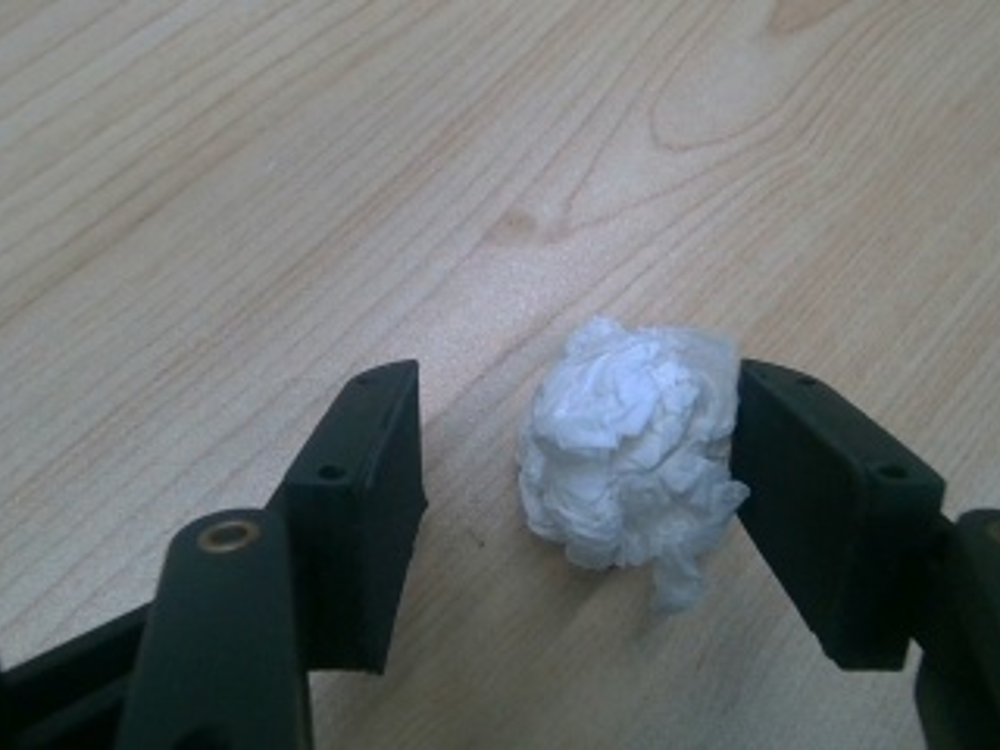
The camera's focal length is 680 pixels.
The crumpled white paper ball located at [632, 439] measures 3.1cm across.
Looking through the camera, the crumpled white paper ball located at [632, 439] is about 8.4cm away.
